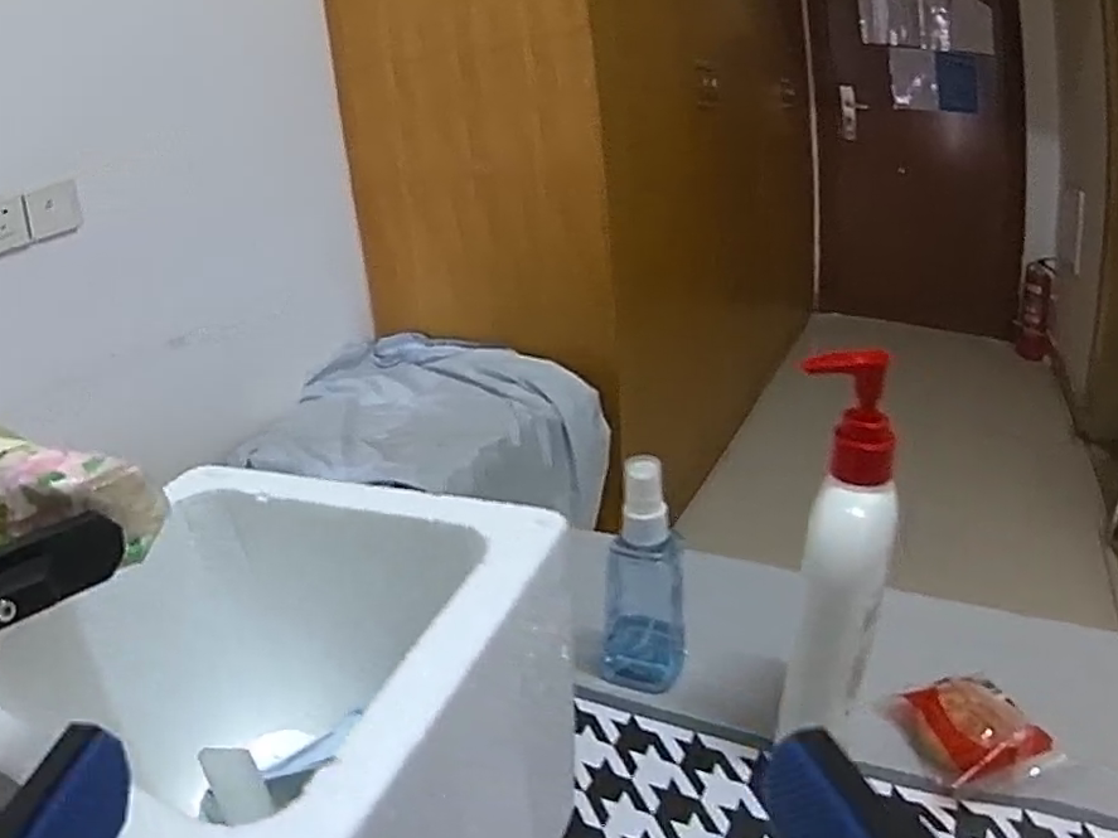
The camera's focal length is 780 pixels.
With only rightward moves allowed in the camera's view, which of the pack or the red packet at [969, 725] should be moved to close the gap between them?
Answer:
the pack
Which side edge of the image does the pack manage to be nearer to than the blue spray bottle at [644, 586], left or right?
Answer:
left
Would a left-to-right scan of this photo reach the red packet at [969, 725] before the blue spray bottle at [644, 586]?
Answer:
no
If the robot kept only the left half of the image, would the white pump bottle at [843, 573] still be visible?
Answer:
no
In a depth image where larger numbers mean farther from the camera, which would have the smaller value, the pack or the blue spray bottle at [644, 586]?
Answer:
the pack
